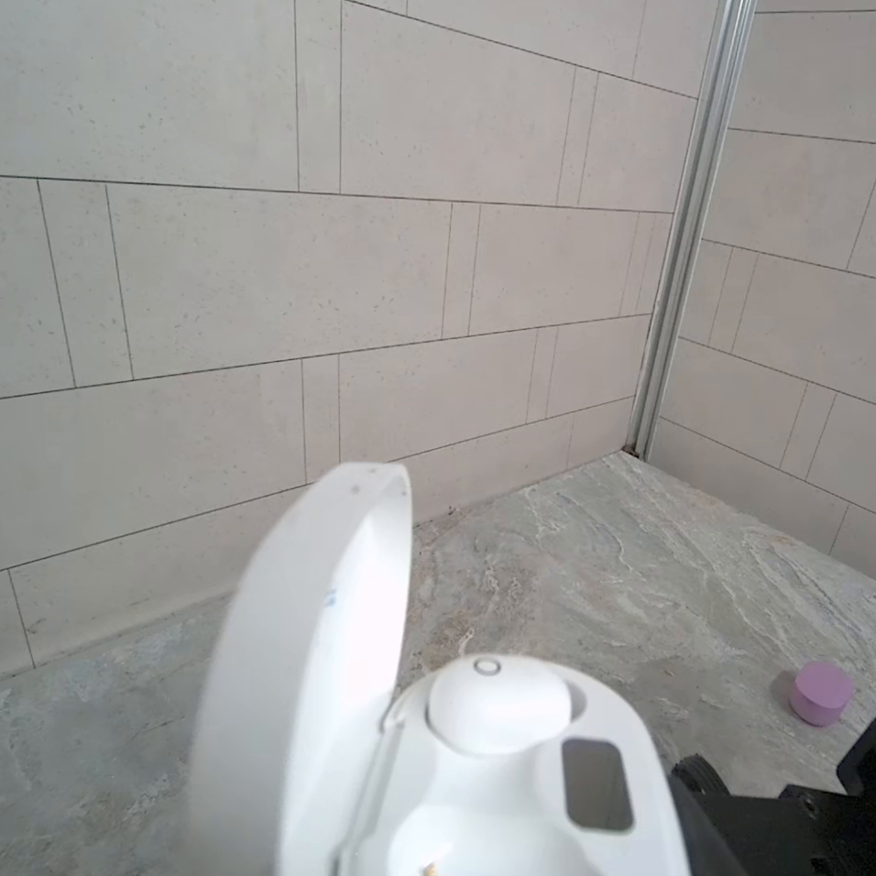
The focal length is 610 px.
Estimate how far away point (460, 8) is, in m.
0.548
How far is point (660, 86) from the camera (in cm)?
75.6
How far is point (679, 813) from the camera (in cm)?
7.8
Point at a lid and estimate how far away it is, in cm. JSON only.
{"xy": [302, 670], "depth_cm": 6.7}
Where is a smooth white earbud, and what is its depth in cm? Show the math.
Location: (498, 701)
Opposite edges: (499, 656), (499, 754)
Size in the image = 754 − 656 = 98 px
Physical size ≈ 1.3 cm
Distance from the camera = focal length × physical size / size in the image = 610 × 1.3 / 98 = 8.1 cm
